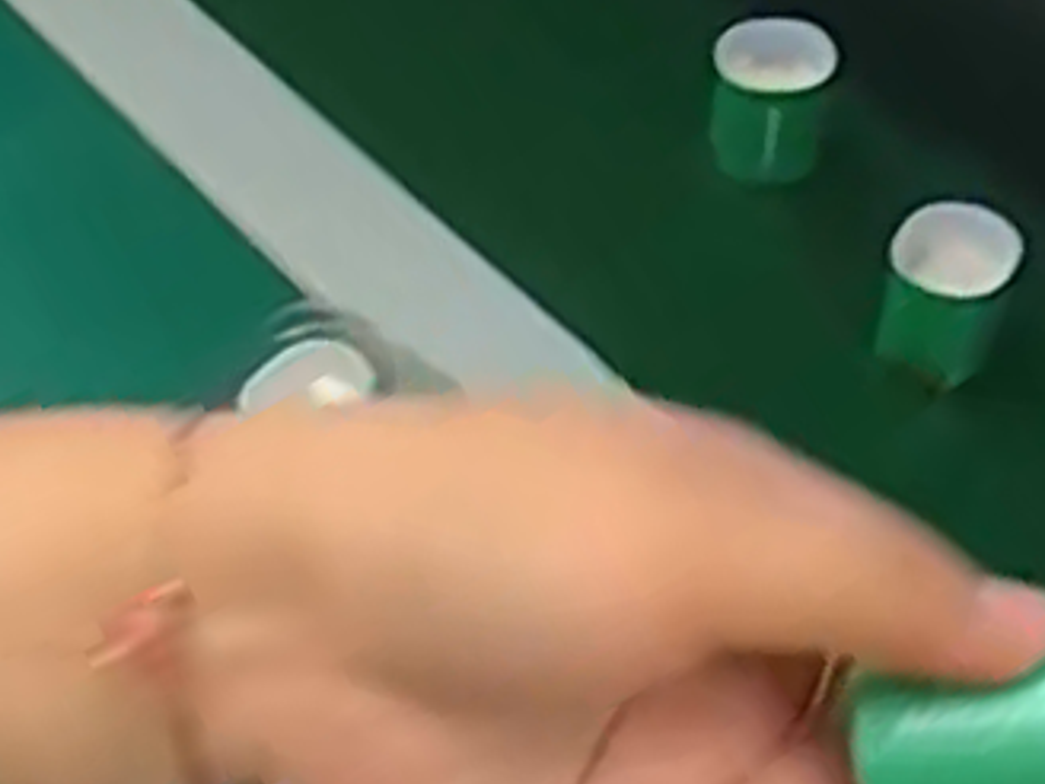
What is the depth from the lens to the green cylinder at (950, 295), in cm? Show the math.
Edges: (978, 203), (910, 377)
Physical span parallel to the image plane ≈ 4.6 cm
Span in pixels = √((978 − 910)² + (377 − 203)²) = 187 px
Focal length ≈ 1920 px
Depth = focal length × physical span ÷ span in pixels = 1920 × 4.6 ÷ 187 = 47.2 cm
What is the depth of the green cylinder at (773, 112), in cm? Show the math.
Edges: (773, 16), (773, 188)
Physical span parallel to the image plane ≈ 4.7 cm
Span in pixels = 188 − 16 = 172 px
Depth = focal length × physical span ÷ span in pixels = 1920 × 4.7 ÷ 172 = 52.5 cm
